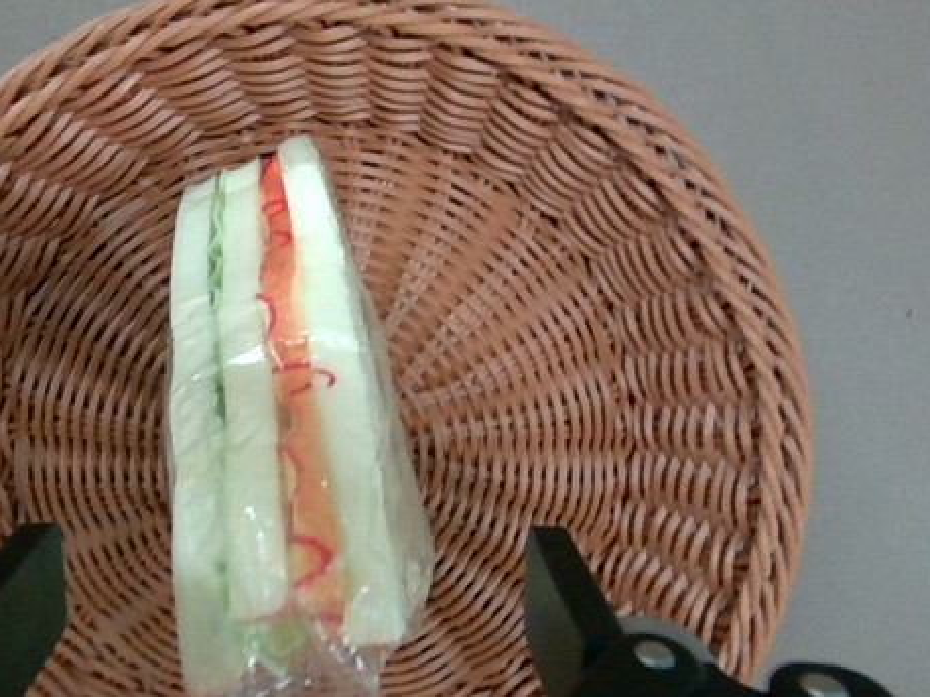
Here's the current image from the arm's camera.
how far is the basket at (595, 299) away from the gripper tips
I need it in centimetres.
About 15.2 centimeters
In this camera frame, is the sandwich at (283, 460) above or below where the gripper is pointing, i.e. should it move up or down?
Up
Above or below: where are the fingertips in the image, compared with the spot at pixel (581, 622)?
Above
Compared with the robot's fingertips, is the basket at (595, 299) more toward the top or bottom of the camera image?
Top
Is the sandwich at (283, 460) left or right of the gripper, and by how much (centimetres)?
Left: 0.5 centimeters
